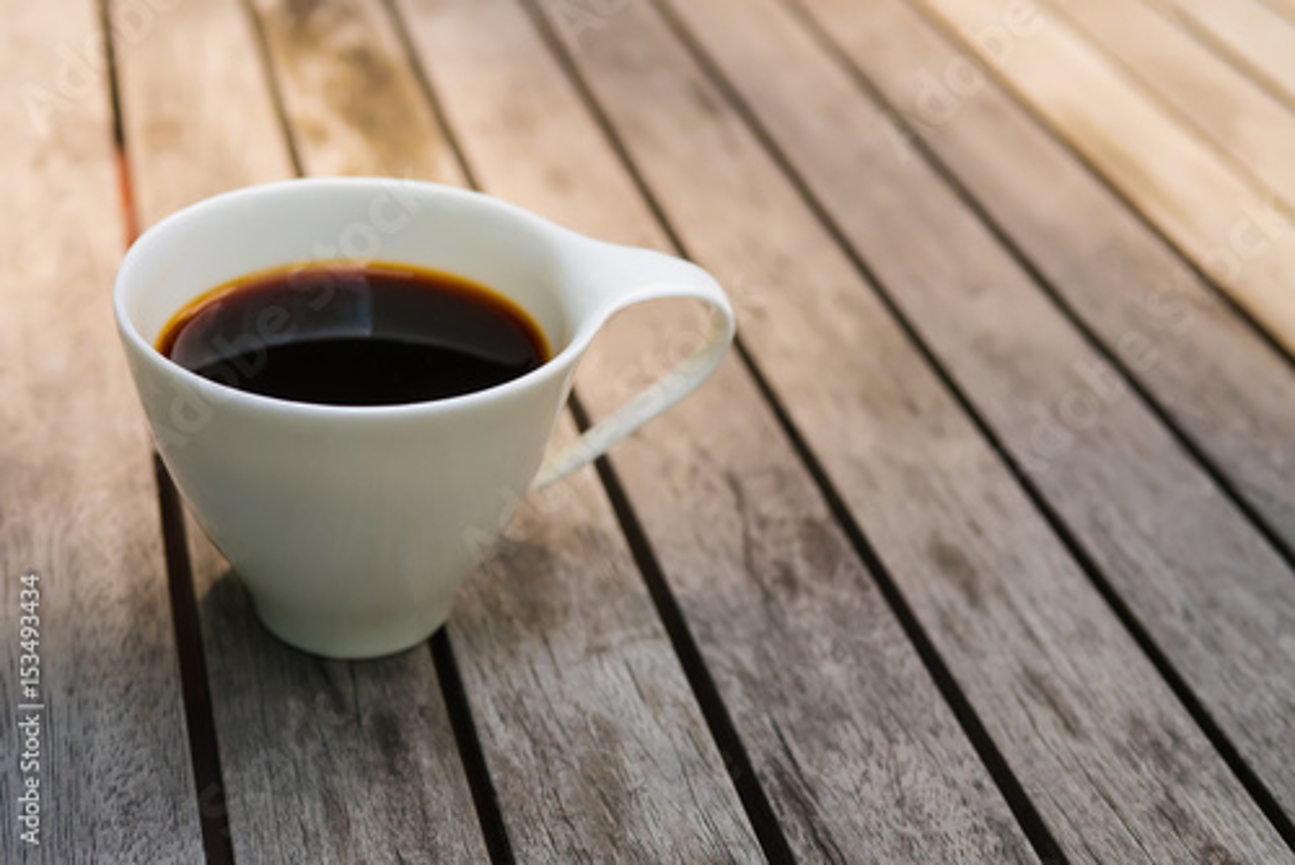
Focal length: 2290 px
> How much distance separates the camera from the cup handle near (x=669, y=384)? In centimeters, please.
Measured from the camera, the cup handle near (x=669, y=384) is 45cm away.
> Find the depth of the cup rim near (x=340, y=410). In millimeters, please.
From the viewpoint of this photo, the cup rim near (x=340, y=410) is 387mm away.
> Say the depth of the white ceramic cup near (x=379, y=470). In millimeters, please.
From the viewpoint of this photo, the white ceramic cup near (x=379, y=470) is 397mm away.
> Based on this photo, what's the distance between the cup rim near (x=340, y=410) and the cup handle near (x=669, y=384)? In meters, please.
The real-world distance between the cup rim near (x=340, y=410) and the cup handle near (x=669, y=384) is approximately 0.08m.
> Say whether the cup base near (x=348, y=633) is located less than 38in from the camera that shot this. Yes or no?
yes
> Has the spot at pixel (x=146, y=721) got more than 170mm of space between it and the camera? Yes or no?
yes
